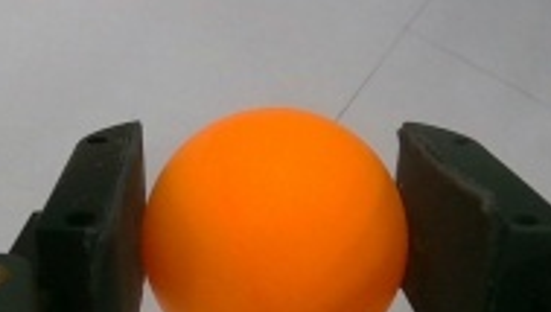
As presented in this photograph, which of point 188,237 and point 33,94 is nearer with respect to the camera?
point 188,237

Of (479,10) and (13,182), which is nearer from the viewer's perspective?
(13,182)

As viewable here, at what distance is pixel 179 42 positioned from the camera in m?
0.212

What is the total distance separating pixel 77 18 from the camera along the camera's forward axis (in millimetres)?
211

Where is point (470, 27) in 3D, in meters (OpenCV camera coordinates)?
(0.069, -0.045, 0.237)

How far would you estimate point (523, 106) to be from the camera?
0.218 metres

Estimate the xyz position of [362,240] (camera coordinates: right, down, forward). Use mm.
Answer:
(12, 12, 88)

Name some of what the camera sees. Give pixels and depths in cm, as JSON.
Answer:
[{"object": "orange ball", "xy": [275, 237], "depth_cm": 8.4}]

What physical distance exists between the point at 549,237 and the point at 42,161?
140mm

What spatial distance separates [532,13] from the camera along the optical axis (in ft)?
0.809

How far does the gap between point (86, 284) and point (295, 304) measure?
28 millimetres

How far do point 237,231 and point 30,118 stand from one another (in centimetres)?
12.3

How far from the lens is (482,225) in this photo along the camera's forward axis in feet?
0.277

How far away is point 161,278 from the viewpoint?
0.092m

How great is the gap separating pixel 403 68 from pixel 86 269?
164 mm

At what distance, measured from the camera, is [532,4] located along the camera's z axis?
0.819ft

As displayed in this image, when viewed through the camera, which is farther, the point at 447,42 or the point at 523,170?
the point at 447,42

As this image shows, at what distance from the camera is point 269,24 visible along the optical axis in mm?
223
